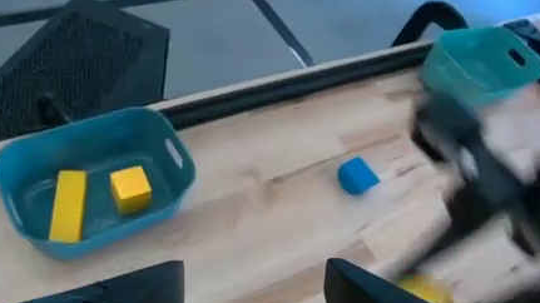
Which way should a virtual pan shift the view, left or right, so that the blue tray located at column 125, row 139 drifts toward the centre?
Answer:
Left
Which side of the blue tray located at column 125, row 139 do I nudge, right or left, so it ends up closer to the middle of the image?
Answer:
Left
Pulling the small blue block located at column 358, row 179 toward the side edge of the photo it's farthest from: left or right?
Answer:
Left
